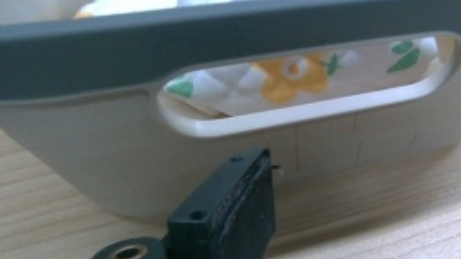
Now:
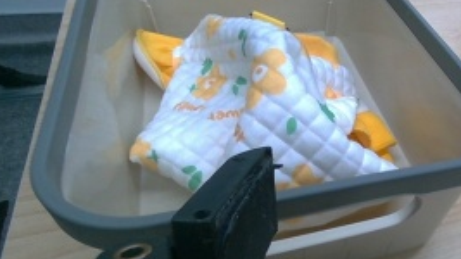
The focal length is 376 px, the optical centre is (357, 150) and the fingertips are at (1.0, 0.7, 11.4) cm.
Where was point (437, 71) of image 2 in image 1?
out of view
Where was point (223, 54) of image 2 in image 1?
out of view
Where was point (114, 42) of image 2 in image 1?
out of view
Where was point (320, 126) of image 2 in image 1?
out of view
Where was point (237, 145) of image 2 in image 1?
out of view
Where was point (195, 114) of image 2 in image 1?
out of view
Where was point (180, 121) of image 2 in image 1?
out of view
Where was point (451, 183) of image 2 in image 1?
out of view
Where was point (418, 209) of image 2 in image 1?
[458, 69]
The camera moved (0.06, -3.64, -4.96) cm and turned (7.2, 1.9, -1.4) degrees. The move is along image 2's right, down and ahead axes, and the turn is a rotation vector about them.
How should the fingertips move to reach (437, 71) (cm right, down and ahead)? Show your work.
Match in image 1: out of view, so can't triangulate
Depth by eye ≈ 22.6 cm
Right of the camera = (x − centre x) × depth ÷ focal length = (437 − 357) × 22.6 ÷ 376 = 4.8 cm
Down from the camera = (y − centre y) × depth ÷ focal length = (71 − 150) × 22.6 ÷ 376 = -4.7 cm
Offset = (right, down, depth) − fingertips = (4.8, -4.7, 22.6) − (1.0, 0.7, 11.4) = (3.8, -5.4, 11.2) cm
Between the fingers? no
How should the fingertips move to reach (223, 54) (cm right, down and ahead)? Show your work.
Match in image 1: out of view, so can't triangulate
Depth by eye ≈ 23.6 cm
Right of the camera = (x − centre x) × depth ÷ focal length = (223 − 357) × 23.6 ÷ 376 = -8.4 cm
Down from the camera = (y − centre y) × depth ÷ focal length = (54 − 150) × 23.6 ÷ 376 = -6.0 cm
Offset = (right, down, depth) − fingertips = (-8.4, -6.0, 23.6) − (1.0, 0.7, 11.4) = (-9.4, -6.7, 12.2) cm
Between the fingers? no
